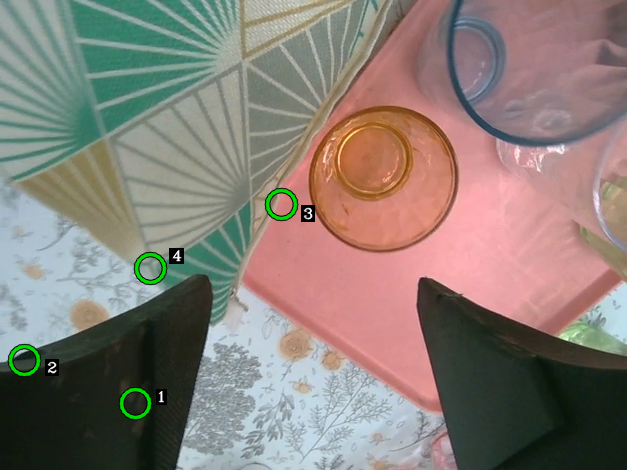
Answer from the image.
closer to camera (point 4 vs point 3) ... Point 4
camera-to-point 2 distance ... 6.6 cm
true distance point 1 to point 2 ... 2.9 cm
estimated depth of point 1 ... 8.7 cm
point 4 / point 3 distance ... 12.5 cm
